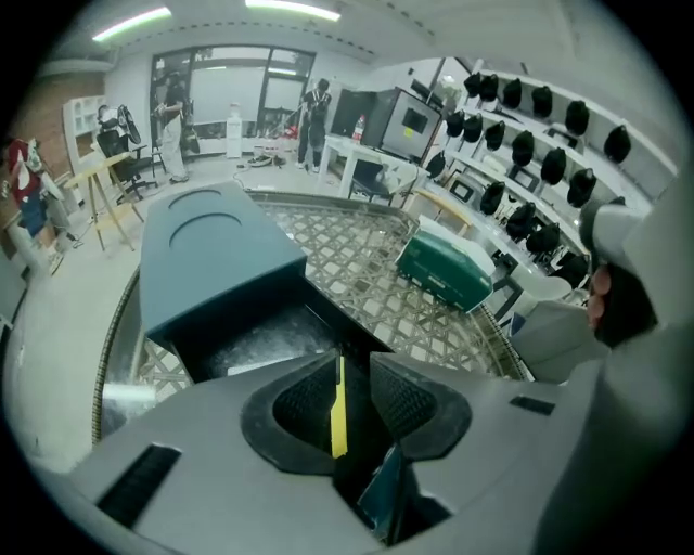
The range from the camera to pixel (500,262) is eighty-nine centimetres.
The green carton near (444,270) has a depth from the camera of twenty-four centimetres.
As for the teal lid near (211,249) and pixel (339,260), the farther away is pixel (339,260).
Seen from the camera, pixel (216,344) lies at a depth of twelve centimetres.
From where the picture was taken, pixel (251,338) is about fourteen centimetres away.
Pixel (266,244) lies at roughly fifteen centimetres from the camera.
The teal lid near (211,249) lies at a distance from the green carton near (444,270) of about thirty-one centimetres.
